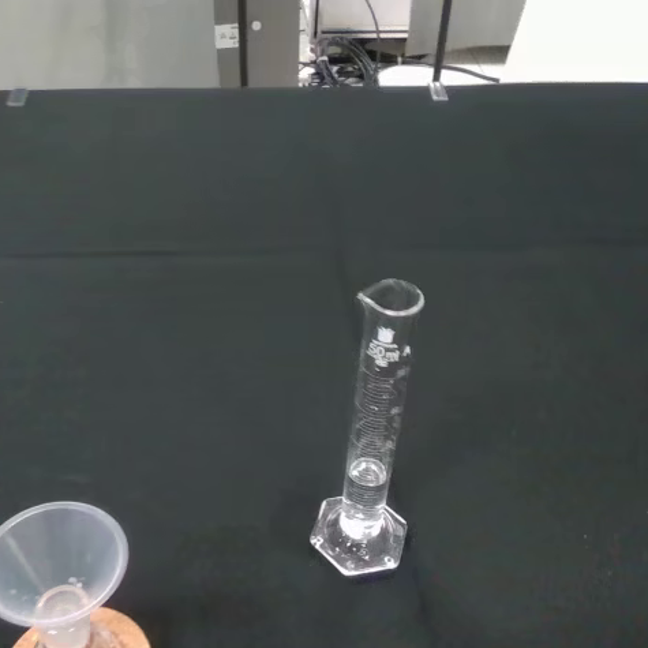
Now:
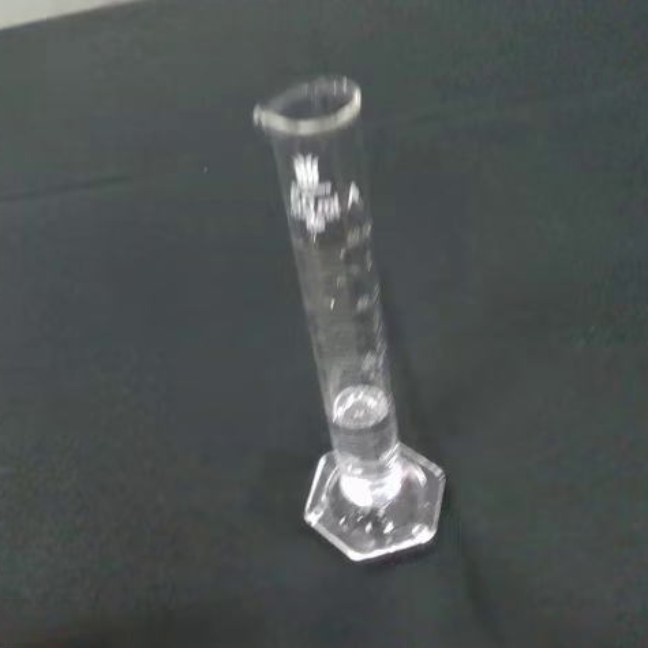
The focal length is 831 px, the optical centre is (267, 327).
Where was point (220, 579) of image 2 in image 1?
[249, 577]
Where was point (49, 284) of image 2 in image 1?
[109, 334]
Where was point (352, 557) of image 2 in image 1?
[343, 572]
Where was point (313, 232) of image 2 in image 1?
[378, 366]
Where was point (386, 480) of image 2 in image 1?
[374, 524]
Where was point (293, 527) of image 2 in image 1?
[302, 546]
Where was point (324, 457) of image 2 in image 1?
[325, 501]
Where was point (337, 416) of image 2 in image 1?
[353, 474]
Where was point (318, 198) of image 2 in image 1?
[387, 351]
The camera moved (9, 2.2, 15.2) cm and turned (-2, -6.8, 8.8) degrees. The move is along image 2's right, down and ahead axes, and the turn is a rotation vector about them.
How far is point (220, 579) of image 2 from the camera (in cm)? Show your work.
Match in image 1: (249, 577)
Lens distortion: small
With the camera's turn undone = (249, 577) rotated by (2, 6.8, -8.8) degrees = (383, 540)
Shift in x = 383 - 220 = 163 px
Pixels from centre = 383 - 267 = 116 px
Depth = (focal length * move right - pixels from centre * move ahead) / shift = (831 * 9 - 116 * 15.2) / 163 = (7479 - 1763.2) / 163 = 5715.8 / 163 = 35.1 cm
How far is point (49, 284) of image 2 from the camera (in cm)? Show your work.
Match in image 1: (109, 334)
Lens distortion: small
With the camera's turn undone = (109, 334) rotated by (2, 6.8, -8.8) degrees = (210, 321)
Shift in x = 210 - 49 = 161 px
Pixels from centre = 210 - 267 = -57 px
Depth = (focal length * move right - pixels from centre * move ahead) / shift = (831 * 9 - (-57) * 15.2) / 161 = (7479 - (-866.4)) / 161 = 8345.4 / 161 = 51.8 cm
